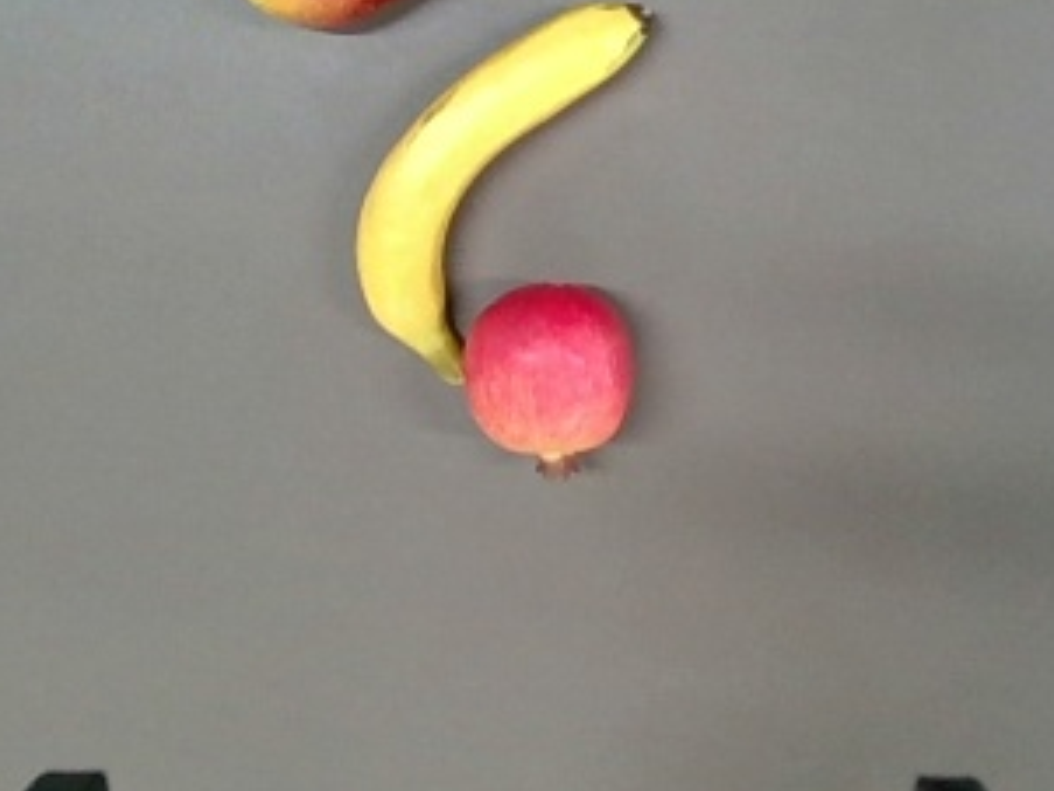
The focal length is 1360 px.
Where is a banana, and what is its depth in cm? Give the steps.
Pixel: (565, 57)
Edges: (388, 332), (560, 15)
Apparent span = √((560 − 388)² + (332 − 15)²) = 361 px
Actual span ≈ 16.2 cm
Depth = focal length × actual span ÷ apparent span = 1360 × 16.2 ÷ 361 = 61.0 cm
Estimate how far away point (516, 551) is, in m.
0.670
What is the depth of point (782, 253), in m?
0.634
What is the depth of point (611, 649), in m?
0.677
